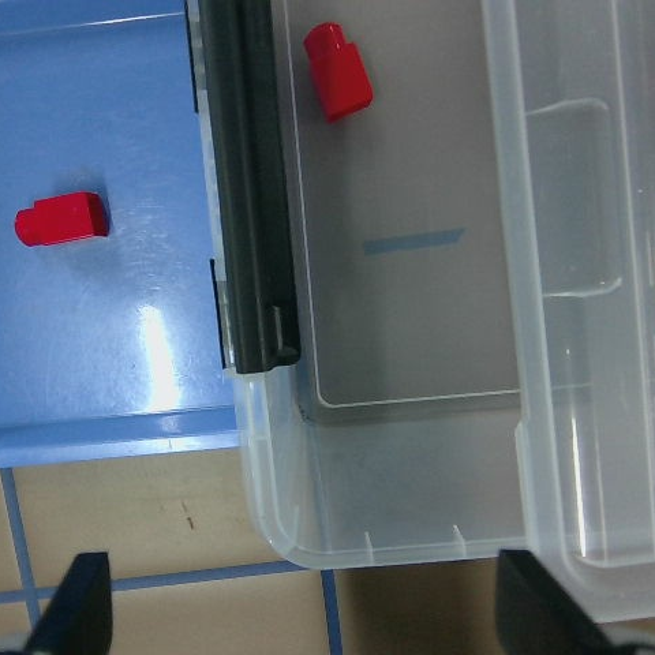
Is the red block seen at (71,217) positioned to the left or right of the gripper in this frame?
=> Left.
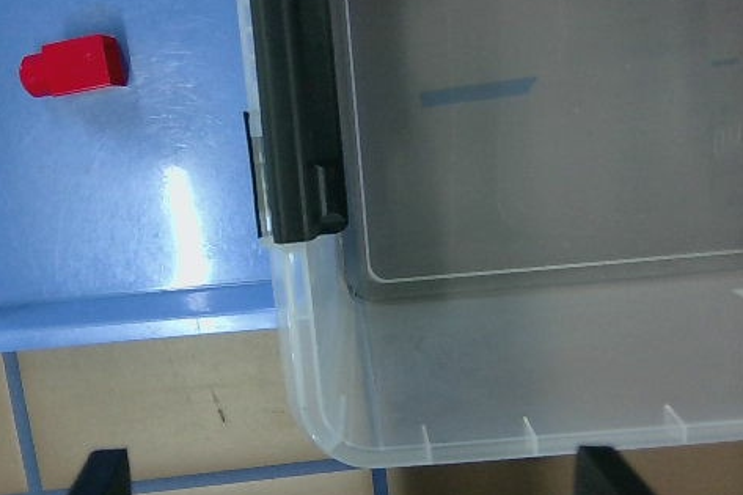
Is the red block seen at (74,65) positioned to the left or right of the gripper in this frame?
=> Left.
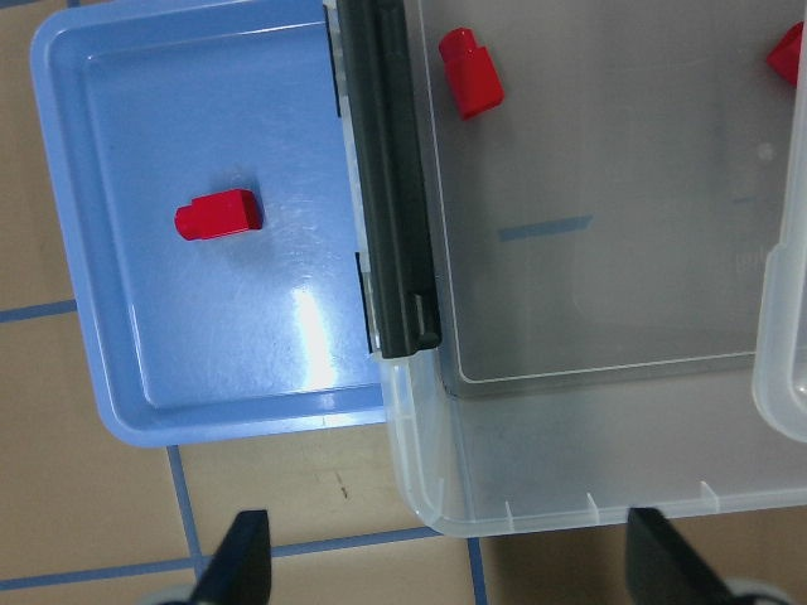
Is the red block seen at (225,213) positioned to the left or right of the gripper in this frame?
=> Left.
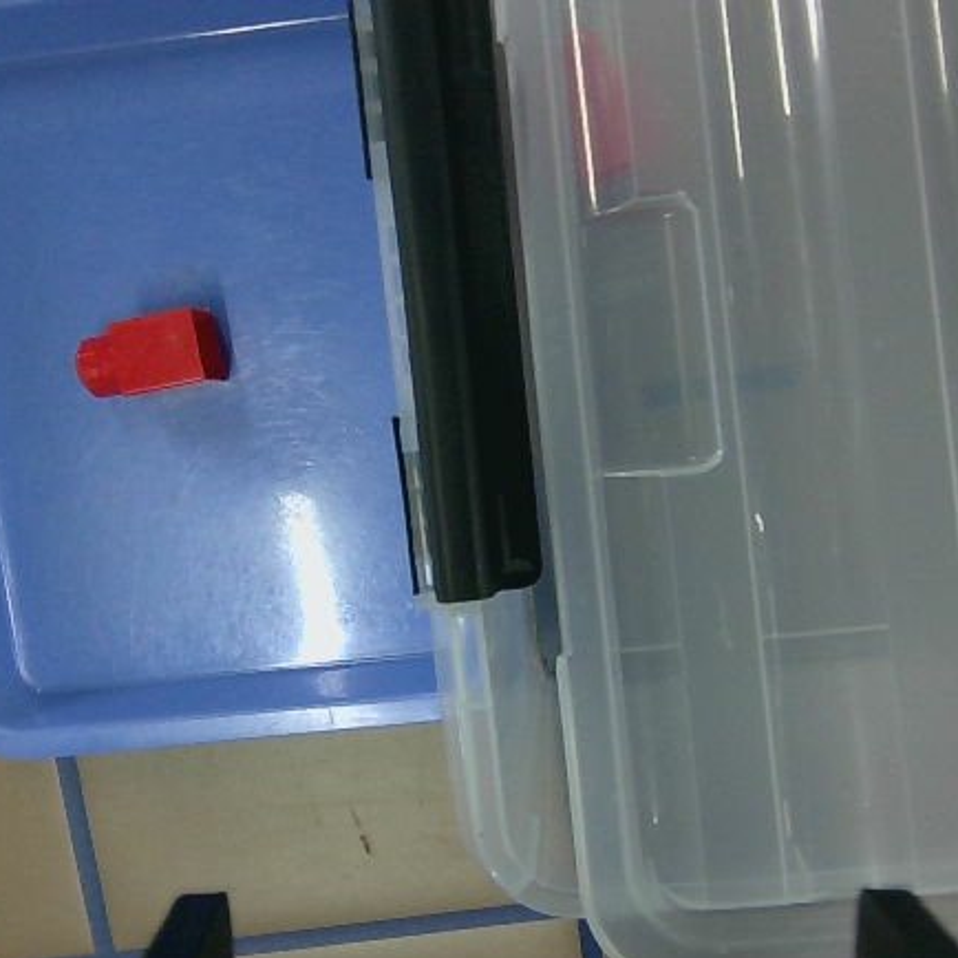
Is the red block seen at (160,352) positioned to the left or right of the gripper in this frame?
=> Left.
